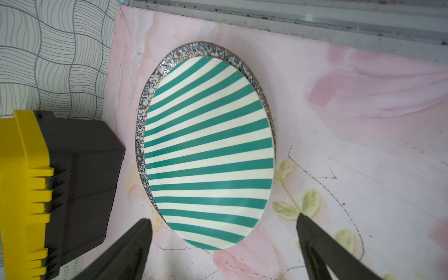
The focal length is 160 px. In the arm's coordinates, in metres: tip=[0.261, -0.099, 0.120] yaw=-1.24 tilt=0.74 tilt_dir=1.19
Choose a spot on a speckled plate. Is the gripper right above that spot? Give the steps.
Speckled plate: pixel (145, 104)
Going straight down, the gripper lands at: (269, 187)
Gap right in the image ≈ -0.238 m
Gap up in the image ≈ 0.106 m
Image right, in the arm's axes = (cos(yaw), sin(yaw)) = (cos(-1.24), sin(-1.24)) = (0.325, -0.946)
Image up, in the arm's axes = (-sin(yaw), cos(yaw)) = (0.946, 0.325)
Move = gap right × image right + gap up × image up = -0.238 × (0.325, -0.946) + 0.106 × (0.946, 0.325) = (0.023, 0.260) m
New position = tip + move = (0.261, -0.099) + (0.023, 0.260) = (0.284, 0.161) m
Length of the move = √(0.023² + 0.260²) = 0.261 m
Lined up (within 0.02 m)? 0.261 ≥ 0.02, so no
